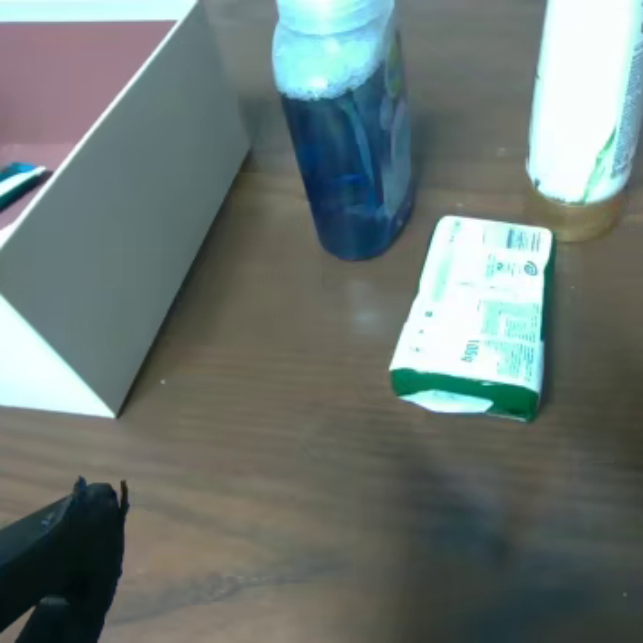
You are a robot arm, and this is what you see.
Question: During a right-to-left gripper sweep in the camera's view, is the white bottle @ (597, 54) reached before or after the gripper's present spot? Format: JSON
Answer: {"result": "before"}

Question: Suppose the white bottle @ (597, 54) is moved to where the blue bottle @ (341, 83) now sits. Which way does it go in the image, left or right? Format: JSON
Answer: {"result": "left"}

